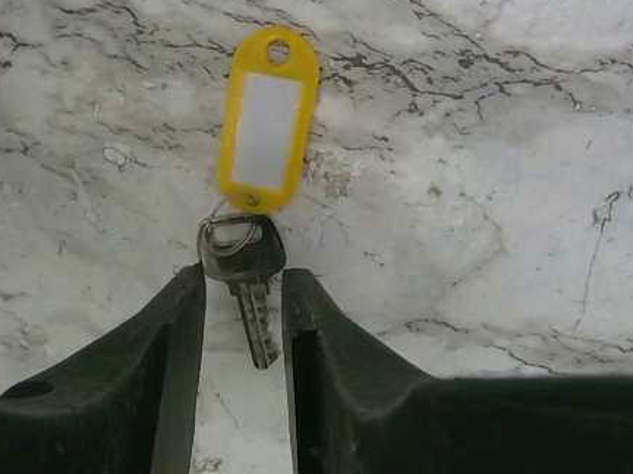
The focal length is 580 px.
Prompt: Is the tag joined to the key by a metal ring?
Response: Yes, a thin metal ring joins them.

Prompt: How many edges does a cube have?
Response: Twelve edges

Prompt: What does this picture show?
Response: A key with a yellow tag lies on a pale, dark-veined marble-like surface between two dark gripper fingers.

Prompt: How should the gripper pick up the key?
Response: Grip it firmly by its wide dark head and lift slowly so the attached tag comes along without snagging.

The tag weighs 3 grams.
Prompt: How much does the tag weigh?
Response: The tag weighs 3 grams.

Prompt: What's the distance to the yellow tag at x=267, y=120 from the camera position?
Response: 14.6 cm.

Prompt: I want to know how far point x=580, y=246 is from the camera.
Response: 16.5 cm.

